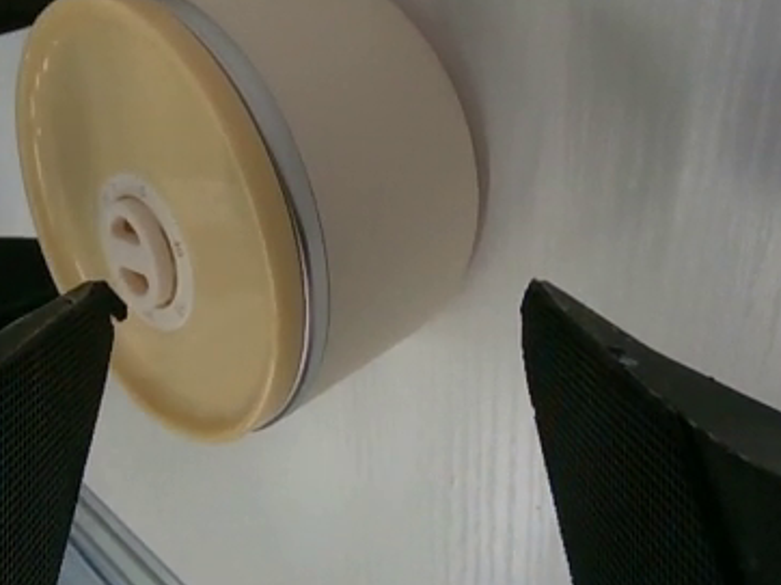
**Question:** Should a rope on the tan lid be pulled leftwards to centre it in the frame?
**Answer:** no

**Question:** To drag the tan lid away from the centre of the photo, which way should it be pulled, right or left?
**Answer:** left

